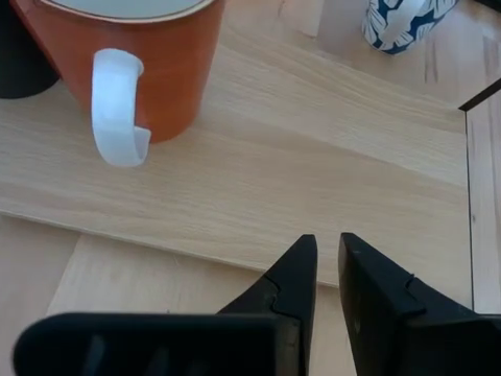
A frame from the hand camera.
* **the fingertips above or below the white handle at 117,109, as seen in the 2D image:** below
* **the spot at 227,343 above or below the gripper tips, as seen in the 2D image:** below
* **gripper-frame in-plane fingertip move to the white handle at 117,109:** 0.080 m left / 0.041 m up
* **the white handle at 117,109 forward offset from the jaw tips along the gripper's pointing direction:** 0.037 m
